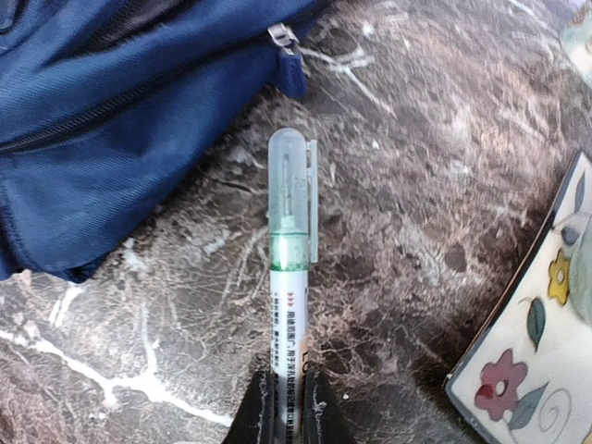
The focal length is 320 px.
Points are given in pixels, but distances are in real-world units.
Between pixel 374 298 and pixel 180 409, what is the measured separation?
0.372 ft

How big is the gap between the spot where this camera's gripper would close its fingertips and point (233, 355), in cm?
5.8

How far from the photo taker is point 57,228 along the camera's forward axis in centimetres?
11.3

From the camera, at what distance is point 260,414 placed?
6.7 cm

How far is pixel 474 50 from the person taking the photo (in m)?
0.199

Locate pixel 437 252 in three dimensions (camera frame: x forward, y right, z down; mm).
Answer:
(159, 81, 16)

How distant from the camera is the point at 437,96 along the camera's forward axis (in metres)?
0.184

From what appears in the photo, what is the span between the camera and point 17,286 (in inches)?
5.68

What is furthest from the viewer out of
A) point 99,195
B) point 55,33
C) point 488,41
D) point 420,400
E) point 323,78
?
point 488,41

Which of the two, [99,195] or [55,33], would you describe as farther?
[99,195]

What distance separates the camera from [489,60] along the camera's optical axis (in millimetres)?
198

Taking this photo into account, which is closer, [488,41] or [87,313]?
[87,313]

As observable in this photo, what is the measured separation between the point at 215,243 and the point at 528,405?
0.204m

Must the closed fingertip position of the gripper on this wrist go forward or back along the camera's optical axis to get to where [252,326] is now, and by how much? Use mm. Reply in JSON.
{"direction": "forward", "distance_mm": 53}

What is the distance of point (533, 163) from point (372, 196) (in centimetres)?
13.3

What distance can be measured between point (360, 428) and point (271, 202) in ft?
0.413

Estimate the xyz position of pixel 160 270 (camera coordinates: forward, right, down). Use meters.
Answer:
(0.152, -0.065, 0.024)

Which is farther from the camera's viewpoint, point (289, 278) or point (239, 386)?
point (239, 386)

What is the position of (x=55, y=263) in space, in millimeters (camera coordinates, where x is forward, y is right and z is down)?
(119, -108, 19)

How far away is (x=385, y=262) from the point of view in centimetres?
15.7

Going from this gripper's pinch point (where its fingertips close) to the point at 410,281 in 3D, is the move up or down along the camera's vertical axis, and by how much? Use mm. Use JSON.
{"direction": "up", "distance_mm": 21}

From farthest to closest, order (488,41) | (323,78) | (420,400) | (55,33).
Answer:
(488,41)
(323,78)
(420,400)
(55,33)

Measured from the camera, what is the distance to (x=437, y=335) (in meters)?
0.148

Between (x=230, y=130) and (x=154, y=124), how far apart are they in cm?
5.9

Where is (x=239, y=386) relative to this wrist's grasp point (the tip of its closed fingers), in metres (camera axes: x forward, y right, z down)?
(0.046, -0.024, 0.028)

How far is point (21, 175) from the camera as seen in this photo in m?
0.101

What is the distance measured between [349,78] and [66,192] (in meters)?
0.170
